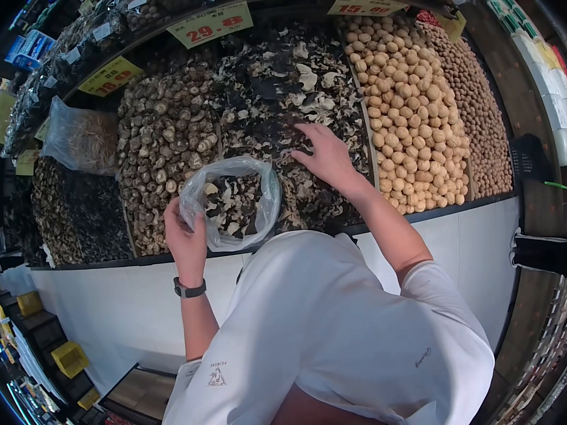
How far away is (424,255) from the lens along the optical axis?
1.181 feet

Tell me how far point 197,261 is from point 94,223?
60.4cm

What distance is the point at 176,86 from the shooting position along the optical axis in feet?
1.627

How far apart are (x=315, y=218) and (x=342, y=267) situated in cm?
27.7

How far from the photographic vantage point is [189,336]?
360mm

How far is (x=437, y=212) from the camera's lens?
593 millimetres

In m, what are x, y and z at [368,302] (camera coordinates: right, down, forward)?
(0.106, 0.111, 0.239)

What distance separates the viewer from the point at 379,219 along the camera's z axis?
0.386m

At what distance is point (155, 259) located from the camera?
0.673 m

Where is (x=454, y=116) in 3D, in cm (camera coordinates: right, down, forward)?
(49.7, -28.5, 44.0)

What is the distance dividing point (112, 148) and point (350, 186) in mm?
704

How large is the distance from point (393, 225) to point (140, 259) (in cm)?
81.7

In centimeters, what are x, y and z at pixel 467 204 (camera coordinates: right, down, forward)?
(67.5, -3.6, 58.5)

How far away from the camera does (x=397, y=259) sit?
382mm

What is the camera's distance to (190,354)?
1.148 ft

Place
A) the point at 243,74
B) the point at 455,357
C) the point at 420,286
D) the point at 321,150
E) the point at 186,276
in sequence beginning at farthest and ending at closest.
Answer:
1. the point at 243,74
2. the point at 321,150
3. the point at 186,276
4. the point at 420,286
5. the point at 455,357

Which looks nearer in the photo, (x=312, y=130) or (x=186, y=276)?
(x=186, y=276)

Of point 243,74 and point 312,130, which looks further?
point 243,74

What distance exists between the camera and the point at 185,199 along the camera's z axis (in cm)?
40.0

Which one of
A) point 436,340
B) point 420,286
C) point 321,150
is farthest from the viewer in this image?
point 321,150

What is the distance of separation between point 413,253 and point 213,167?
43.1cm

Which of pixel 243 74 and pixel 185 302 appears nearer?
pixel 185 302

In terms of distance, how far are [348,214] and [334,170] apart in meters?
0.249
